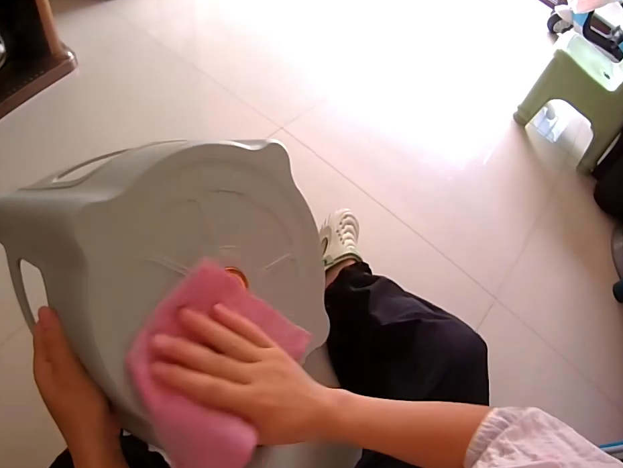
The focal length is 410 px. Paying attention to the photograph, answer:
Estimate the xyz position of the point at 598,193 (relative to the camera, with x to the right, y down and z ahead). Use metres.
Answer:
(1.050, -0.132, 1.237)

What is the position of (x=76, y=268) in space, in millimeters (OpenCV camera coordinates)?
(-153, 24, 239)

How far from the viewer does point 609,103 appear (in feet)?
3.632

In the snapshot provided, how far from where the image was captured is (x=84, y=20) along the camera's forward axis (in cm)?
136.9

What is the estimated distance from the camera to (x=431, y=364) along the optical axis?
58.5 centimetres

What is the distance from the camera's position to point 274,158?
1.179 ft

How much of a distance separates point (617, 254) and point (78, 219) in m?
1.475

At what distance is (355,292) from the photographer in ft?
2.616

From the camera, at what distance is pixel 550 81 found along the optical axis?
121.2 cm

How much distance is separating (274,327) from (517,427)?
23.8 centimetres

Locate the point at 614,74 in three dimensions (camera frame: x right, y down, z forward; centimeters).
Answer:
(111.8, -56.2, 112.7)

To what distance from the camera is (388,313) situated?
0.711 m

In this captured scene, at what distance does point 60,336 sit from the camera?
0.252 m

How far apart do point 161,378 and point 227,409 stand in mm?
53

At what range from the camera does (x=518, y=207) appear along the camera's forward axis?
1176mm
